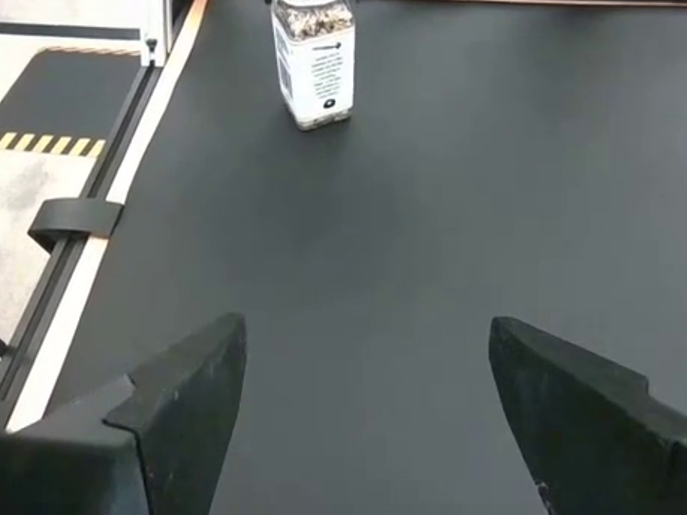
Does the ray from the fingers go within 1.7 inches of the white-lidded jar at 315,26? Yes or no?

No.

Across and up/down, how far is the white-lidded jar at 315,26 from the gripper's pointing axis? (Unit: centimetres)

Left: 1.7 centimetres, up: 7.7 centimetres.

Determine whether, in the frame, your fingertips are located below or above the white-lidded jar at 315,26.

Below.

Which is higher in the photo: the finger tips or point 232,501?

The finger tips.

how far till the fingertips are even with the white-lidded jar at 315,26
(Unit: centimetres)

About 21.0 centimetres.

